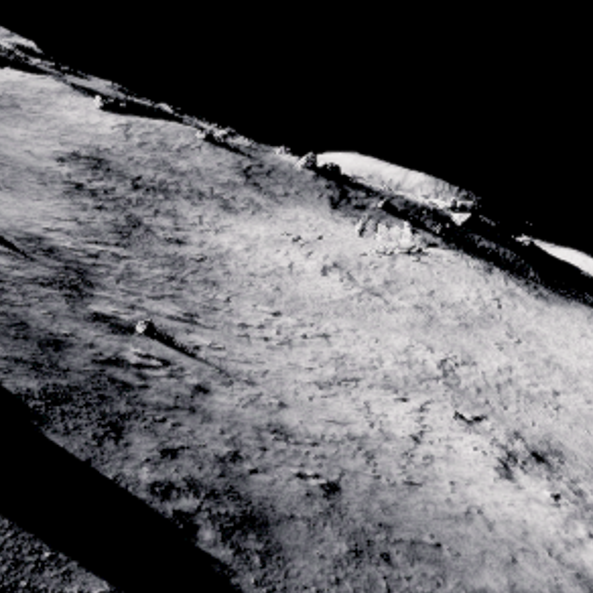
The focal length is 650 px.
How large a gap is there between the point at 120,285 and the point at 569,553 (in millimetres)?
18766

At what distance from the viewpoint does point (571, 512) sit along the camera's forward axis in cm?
2103

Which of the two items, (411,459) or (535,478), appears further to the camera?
(535,478)

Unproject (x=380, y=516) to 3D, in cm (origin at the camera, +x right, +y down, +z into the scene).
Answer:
(154, 417, 1436)

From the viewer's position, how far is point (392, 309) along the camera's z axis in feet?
156

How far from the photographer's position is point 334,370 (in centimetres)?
2954

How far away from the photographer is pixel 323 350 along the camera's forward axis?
1297 inches

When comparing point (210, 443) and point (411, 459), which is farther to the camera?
point (411, 459)

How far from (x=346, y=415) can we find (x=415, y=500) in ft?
19.9

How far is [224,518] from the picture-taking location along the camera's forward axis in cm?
1087

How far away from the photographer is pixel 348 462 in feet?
56.0

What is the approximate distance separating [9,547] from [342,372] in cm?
2287

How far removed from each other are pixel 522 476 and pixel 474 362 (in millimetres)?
16295

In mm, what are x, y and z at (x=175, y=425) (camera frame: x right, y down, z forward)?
(-2511, 2494, 13725)

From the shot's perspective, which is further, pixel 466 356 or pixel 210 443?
pixel 466 356

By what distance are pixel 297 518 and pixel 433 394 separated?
2023 cm

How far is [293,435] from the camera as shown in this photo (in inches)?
677

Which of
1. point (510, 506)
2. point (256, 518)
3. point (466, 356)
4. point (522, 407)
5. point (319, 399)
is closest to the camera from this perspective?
point (256, 518)

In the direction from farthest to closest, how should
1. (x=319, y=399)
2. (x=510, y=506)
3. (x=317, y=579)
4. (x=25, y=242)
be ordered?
(x=25, y=242)
(x=319, y=399)
(x=510, y=506)
(x=317, y=579)

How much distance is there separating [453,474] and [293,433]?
5650 mm

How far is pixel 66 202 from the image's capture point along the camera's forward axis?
46.2m

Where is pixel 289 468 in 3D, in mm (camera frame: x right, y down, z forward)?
(-254, 3402, 14601)

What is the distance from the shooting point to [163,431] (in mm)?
13033
